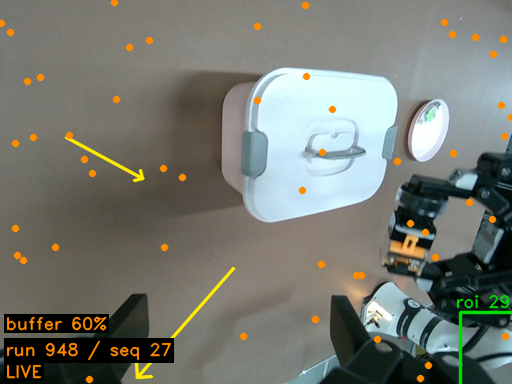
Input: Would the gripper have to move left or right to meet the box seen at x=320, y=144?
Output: Right.
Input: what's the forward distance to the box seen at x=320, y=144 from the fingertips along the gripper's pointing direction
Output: 14.0 inches.
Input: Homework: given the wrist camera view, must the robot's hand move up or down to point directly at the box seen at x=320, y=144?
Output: Up.
